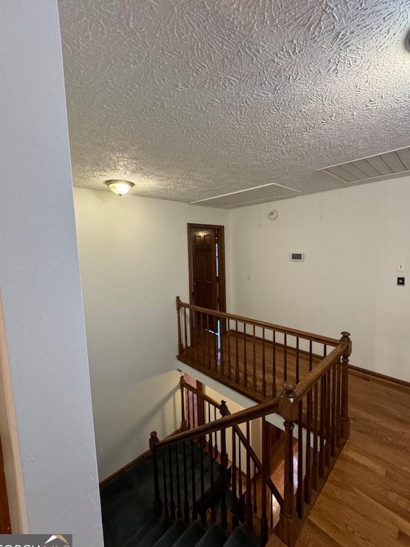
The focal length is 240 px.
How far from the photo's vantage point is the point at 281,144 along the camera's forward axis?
1.71 metres

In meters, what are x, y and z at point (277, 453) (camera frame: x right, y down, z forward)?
(1.32, 3.28, 4.40)

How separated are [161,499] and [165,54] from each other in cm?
397

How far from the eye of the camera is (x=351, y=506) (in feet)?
4.84

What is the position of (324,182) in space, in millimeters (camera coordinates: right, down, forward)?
(1368, -1048, 2708)

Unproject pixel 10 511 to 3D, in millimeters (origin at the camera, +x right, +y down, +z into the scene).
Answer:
(-420, 513, 522)

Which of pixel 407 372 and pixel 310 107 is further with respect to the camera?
pixel 407 372

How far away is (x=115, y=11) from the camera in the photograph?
722mm

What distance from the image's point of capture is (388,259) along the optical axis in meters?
2.69

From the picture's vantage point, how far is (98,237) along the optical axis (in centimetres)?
283

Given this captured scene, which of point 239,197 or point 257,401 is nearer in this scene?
point 257,401

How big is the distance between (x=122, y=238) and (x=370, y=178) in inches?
117

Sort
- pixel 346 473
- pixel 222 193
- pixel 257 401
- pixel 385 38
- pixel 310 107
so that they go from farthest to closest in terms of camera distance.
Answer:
pixel 222 193
pixel 257 401
pixel 346 473
pixel 310 107
pixel 385 38

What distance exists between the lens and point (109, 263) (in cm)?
293

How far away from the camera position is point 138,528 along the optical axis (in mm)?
2582

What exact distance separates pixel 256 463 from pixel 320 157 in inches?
97.2

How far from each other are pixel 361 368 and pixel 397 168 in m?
2.29

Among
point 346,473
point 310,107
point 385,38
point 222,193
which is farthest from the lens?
point 222,193

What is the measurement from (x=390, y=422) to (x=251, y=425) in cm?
269

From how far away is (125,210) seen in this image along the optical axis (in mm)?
3032

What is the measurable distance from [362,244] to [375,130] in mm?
1636

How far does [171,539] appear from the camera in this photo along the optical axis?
209 cm

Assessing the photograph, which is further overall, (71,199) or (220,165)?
(220,165)
